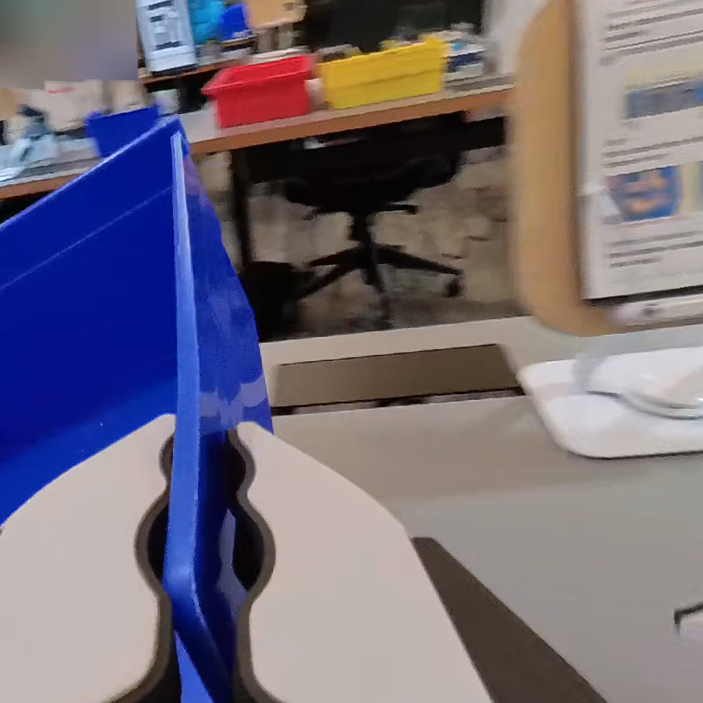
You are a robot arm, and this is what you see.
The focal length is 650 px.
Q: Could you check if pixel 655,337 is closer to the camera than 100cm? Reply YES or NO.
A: YES
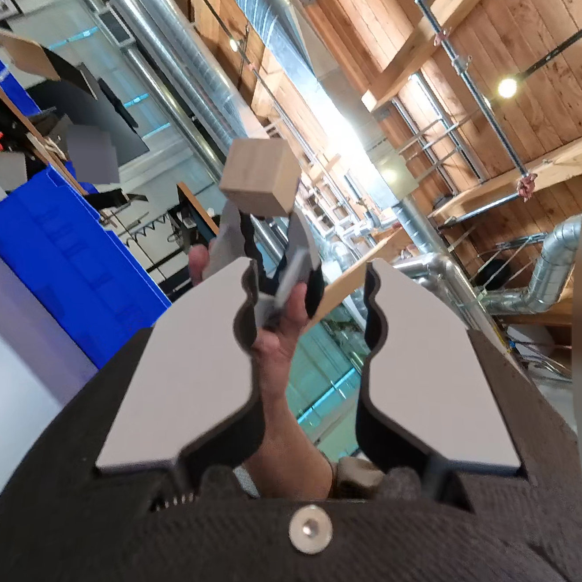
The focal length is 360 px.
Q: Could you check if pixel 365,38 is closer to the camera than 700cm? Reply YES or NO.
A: YES
